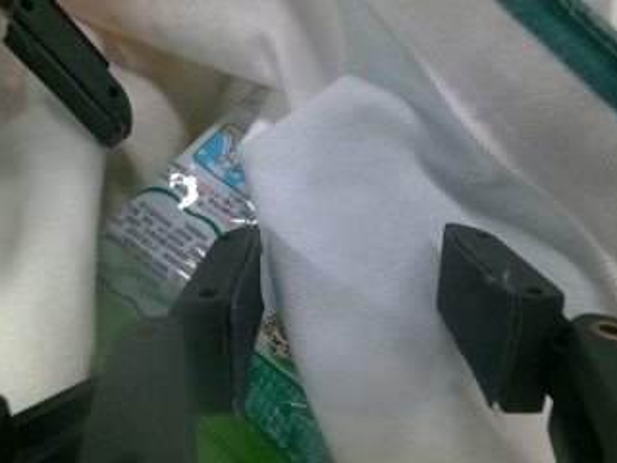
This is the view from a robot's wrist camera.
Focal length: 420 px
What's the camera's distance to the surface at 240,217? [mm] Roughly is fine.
131
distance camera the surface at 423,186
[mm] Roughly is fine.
92
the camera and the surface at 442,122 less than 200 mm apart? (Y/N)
Y.
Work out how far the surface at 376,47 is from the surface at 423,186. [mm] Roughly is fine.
31
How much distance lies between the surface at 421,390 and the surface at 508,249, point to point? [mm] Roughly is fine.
33
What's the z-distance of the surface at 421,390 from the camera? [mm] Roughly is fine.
83
